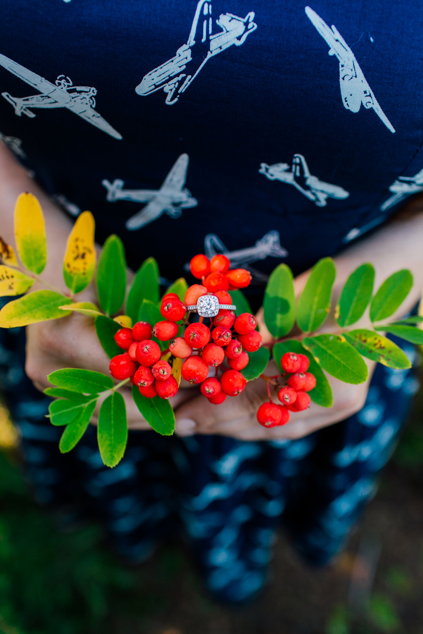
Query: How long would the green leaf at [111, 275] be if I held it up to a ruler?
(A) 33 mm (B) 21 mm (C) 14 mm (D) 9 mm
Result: (A)
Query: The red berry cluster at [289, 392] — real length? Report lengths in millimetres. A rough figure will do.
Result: 30 mm
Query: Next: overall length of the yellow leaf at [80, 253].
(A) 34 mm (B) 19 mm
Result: (A)
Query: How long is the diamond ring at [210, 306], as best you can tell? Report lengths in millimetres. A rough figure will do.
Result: 17 mm
